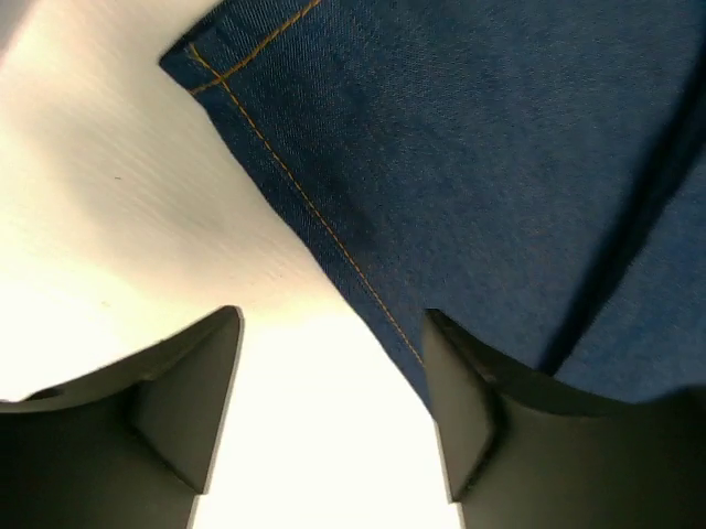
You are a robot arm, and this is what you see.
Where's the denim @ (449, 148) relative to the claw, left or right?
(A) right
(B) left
A
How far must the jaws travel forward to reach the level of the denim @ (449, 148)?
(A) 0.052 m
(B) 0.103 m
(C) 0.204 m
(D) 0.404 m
A
